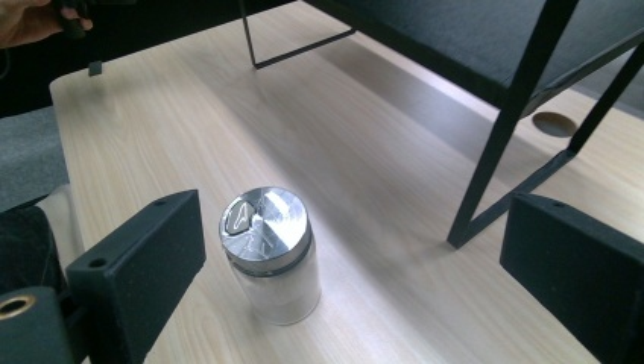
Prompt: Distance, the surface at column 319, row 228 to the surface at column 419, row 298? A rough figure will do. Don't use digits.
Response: one hundred twenty millimetres

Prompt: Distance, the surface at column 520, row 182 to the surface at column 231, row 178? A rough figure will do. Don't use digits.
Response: three hundred forty-eight millimetres

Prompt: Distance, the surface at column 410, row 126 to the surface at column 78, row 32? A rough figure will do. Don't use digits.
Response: four hundred ninety-seven millimetres

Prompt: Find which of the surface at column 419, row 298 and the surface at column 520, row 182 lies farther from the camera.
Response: the surface at column 520, row 182

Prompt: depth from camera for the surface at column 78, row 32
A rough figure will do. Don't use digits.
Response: four hundred seventy-three millimetres

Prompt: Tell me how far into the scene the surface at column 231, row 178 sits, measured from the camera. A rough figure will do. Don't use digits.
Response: four hundred fifteen millimetres

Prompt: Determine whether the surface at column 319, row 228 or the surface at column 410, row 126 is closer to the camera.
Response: the surface at column 319, row 228

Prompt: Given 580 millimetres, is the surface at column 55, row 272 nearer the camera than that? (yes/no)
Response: yes

